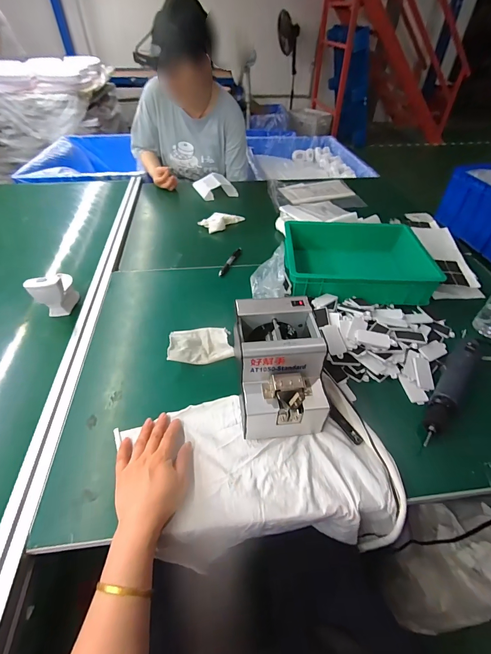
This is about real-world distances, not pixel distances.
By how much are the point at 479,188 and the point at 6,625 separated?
248.7 centimetres

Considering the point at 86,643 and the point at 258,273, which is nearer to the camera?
the point at 86,643

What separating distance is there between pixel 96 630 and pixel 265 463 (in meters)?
0.258

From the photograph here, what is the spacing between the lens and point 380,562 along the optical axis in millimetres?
824

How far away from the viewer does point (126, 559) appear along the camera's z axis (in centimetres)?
34.9

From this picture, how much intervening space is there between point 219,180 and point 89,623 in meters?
1.147

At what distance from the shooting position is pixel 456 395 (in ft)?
1.706

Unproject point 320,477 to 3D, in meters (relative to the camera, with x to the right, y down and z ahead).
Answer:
(0.109, 0.220, 0.454)

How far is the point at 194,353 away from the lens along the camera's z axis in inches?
23.71

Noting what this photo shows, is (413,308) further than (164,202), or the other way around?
(164,202)

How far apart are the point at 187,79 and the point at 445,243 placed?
36.87 inches

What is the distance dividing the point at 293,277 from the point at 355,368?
24.1 centimetres

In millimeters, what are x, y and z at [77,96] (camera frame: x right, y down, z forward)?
(-1040, -1430, 1927)

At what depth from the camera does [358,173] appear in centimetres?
142.6

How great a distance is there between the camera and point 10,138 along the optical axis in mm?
1981

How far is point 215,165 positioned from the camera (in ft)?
4.080

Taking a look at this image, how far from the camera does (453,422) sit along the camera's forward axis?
0.492 m

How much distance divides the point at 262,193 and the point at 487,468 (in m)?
1.001

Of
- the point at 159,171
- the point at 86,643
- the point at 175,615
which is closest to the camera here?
the point at 86,643

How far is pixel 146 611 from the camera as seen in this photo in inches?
13.54

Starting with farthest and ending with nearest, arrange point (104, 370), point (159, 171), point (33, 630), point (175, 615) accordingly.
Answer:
point (159, 171), point (104, 370), point (175, 615), point (33, 630)

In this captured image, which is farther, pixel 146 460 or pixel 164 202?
pixel 164 202

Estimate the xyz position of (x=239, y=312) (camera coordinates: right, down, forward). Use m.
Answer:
(-0.009, -0.023, 0.500)
